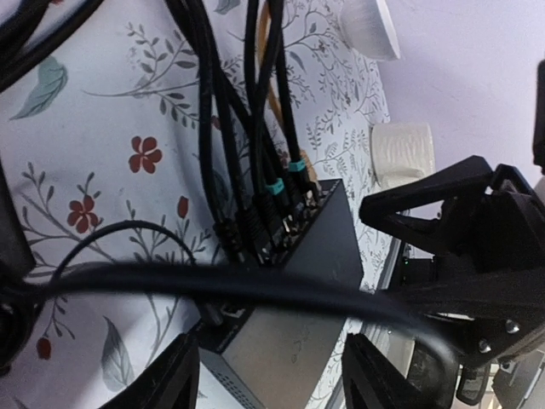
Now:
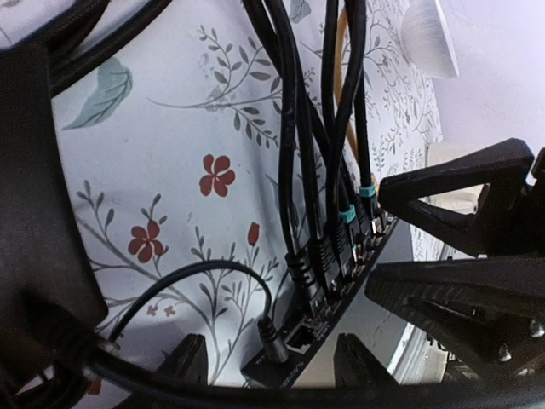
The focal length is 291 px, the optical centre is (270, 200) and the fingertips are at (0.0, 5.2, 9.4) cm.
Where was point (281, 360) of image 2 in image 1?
[217, 323]
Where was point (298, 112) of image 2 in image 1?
[214, 92]
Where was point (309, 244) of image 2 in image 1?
[237, 215]
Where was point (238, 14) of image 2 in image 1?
[163, 10]
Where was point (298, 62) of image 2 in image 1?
[214, 48]
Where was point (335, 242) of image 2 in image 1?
[263, 212]
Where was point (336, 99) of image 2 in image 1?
[257, 79]
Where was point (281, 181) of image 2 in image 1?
[202, 154]
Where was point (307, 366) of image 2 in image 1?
[242, 329]
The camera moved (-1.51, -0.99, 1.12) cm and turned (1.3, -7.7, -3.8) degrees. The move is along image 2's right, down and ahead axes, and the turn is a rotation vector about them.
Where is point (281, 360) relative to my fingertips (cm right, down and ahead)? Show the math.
Match in image 1: (217, 323)
Lens distortion: too large to triangulate
Depth by eye ≈ 10.4 cm
Right of the camera ≈ 0.4 cm
Down from the camera ≈ 6.3 cm
From the fingertips = (right, down, depth) - fingertips = (0.4, 6.3, 10.4) - (0.0, 5.2, 9.4) = (0.4, 1.1, 1.0) cm
Between the fingers? maybe
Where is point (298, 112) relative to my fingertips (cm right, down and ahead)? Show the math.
Match in image 1: (214, 92)
Lens distortion: too large to triangulate
Depth by eye ≈ 11.0 cm
Right of the camera = (x - centre x) × depth / focal length = (298 - 270) × 11.0 / 291 = 1.1 cm
Down from the camera = (y - centre y) × depth / focal length = (112 - 200) × 11.0 / 291 = -3.3 cm
From the fingertips = (right, down, depth) - fingertips = (1.1, -3.3, 11.0) - (0.0, 5.2, 9.4) = (1.1, -8.5, 1.6) cm
Between the fingers? no
